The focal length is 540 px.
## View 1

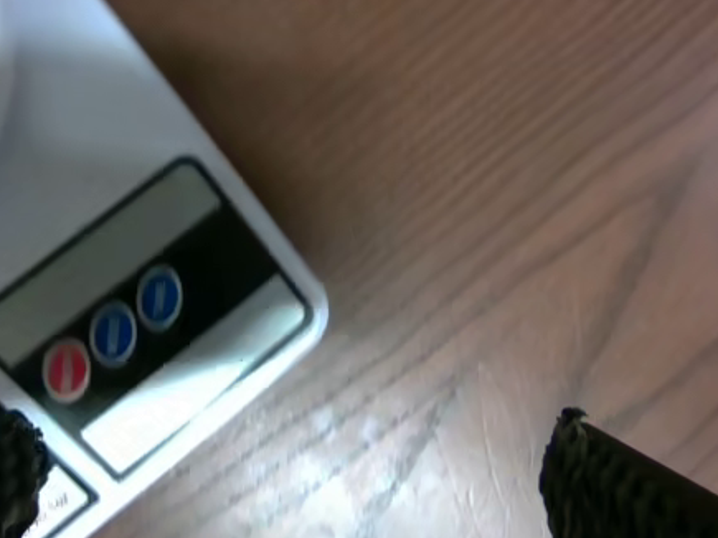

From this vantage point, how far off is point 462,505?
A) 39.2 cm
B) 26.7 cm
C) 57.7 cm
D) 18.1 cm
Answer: D
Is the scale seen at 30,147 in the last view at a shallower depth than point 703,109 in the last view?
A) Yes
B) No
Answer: A
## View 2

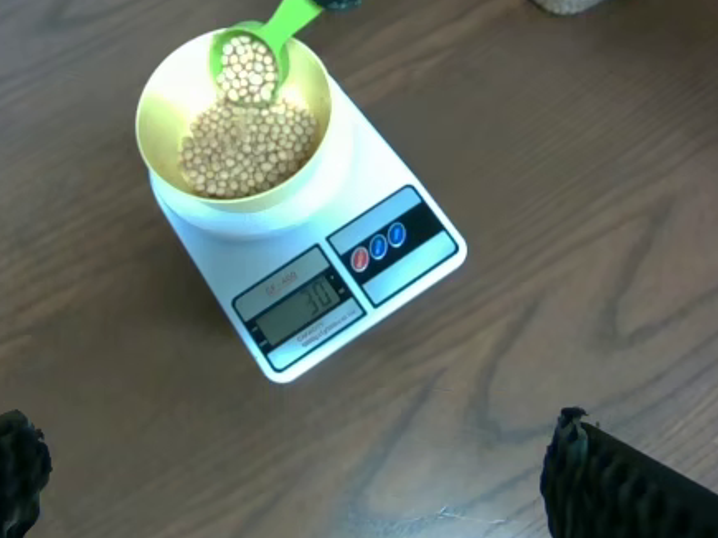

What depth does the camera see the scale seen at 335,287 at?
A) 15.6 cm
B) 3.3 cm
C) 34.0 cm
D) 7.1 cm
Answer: C
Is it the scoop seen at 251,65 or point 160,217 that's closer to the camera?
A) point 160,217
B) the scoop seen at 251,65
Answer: B
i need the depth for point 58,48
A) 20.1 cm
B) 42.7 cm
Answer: B
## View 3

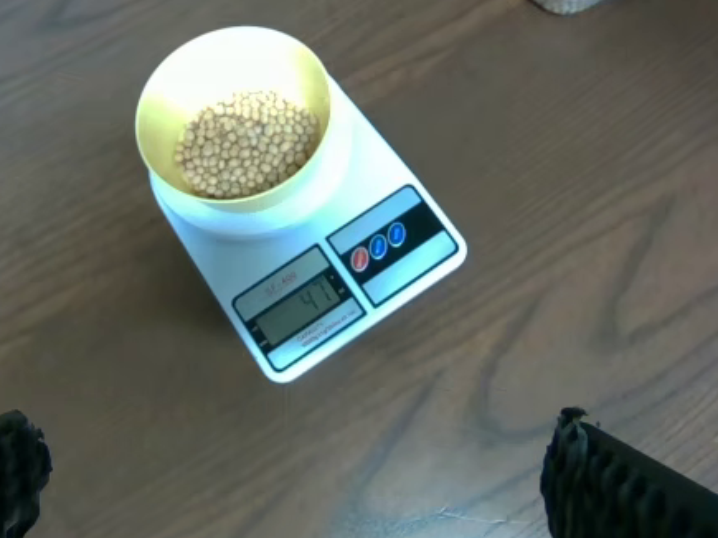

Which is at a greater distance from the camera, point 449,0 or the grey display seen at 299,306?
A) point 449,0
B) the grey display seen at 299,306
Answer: A
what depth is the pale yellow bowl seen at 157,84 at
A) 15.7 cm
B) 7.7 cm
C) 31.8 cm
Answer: C
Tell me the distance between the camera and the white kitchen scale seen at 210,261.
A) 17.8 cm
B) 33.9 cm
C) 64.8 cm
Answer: B
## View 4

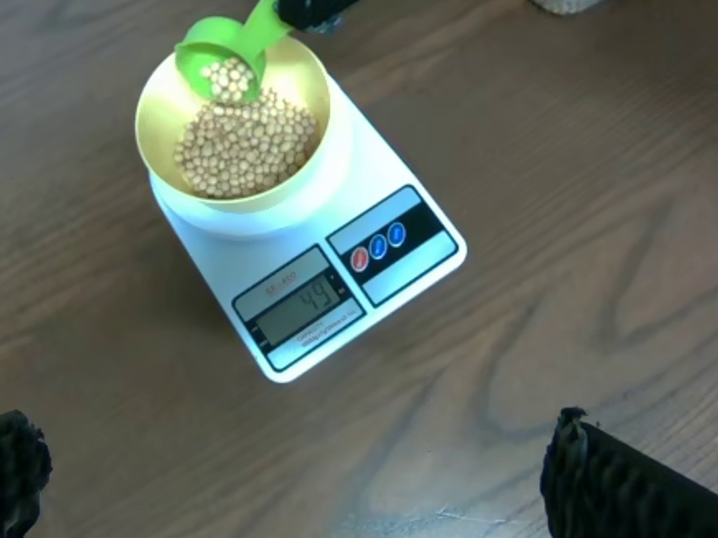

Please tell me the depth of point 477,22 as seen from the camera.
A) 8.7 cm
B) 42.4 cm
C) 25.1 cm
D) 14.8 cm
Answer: B
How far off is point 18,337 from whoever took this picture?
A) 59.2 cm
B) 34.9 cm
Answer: B
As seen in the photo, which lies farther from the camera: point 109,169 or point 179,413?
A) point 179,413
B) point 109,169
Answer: B
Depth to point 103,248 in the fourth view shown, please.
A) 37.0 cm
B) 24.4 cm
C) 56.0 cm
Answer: A
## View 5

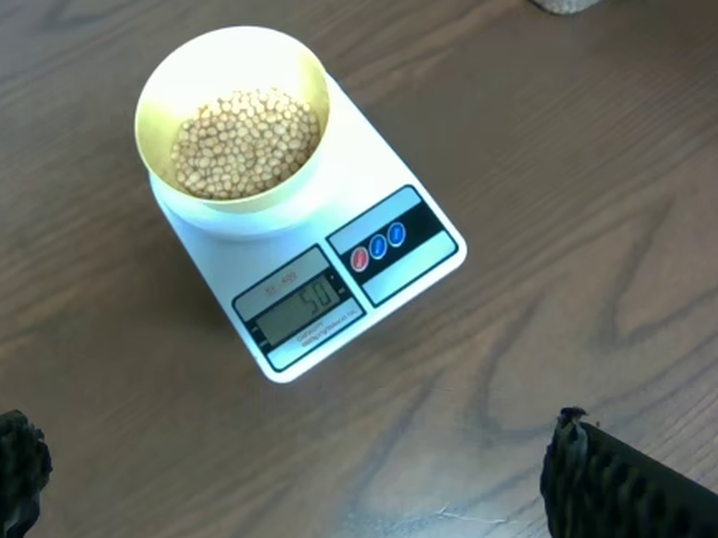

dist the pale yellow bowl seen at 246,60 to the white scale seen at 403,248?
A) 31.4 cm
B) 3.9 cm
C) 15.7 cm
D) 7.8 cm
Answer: C
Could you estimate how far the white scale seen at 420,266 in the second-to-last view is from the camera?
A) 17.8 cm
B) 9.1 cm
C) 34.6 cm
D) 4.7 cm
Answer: C
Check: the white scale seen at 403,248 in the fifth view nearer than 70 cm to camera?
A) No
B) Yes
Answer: B
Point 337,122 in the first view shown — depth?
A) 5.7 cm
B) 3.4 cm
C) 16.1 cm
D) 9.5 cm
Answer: C
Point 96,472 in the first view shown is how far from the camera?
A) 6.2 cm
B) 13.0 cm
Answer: B
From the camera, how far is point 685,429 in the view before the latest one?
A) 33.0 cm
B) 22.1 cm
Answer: A
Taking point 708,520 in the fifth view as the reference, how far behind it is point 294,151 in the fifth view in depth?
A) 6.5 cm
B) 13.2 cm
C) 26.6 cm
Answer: C
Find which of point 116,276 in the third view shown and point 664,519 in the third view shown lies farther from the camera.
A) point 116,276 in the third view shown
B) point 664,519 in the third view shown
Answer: A
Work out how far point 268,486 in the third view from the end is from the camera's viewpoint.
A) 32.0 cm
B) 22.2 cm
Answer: A
